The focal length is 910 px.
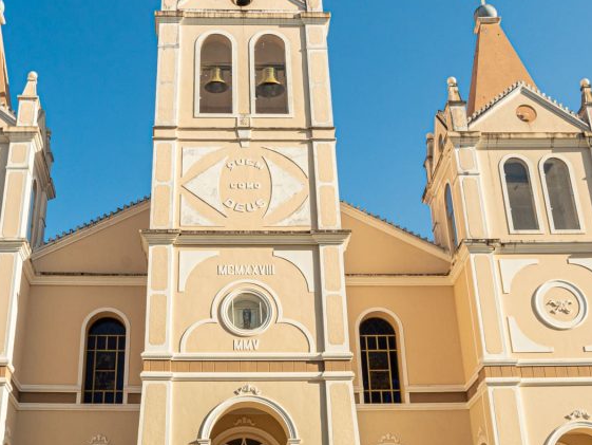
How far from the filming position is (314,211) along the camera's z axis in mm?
21760

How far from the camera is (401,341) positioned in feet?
74.8

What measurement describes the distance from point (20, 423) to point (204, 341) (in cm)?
505

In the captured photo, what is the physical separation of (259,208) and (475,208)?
541cm

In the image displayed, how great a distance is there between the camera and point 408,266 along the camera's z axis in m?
23.8

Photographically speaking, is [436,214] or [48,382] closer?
[48,382]

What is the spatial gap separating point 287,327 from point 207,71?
7478mm

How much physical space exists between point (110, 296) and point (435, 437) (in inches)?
341

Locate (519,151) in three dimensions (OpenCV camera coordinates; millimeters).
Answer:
(5729, -1814, 23808)

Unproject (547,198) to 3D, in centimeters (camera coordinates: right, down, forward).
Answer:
(628, -61, 2327)

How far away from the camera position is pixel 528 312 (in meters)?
21.7

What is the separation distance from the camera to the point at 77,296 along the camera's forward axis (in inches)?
886

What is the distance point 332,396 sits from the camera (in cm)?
1948

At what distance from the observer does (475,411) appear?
71.0 feet

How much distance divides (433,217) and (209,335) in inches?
359

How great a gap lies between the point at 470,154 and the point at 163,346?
9.37 m

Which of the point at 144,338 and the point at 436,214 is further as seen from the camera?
the point at 436,214

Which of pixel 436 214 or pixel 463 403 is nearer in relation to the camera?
pixel 463 403

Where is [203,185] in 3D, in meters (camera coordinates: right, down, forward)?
(-2.25, -0.89, 21.88)

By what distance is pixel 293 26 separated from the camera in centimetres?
2428

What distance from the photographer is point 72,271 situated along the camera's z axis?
2285 centimetres
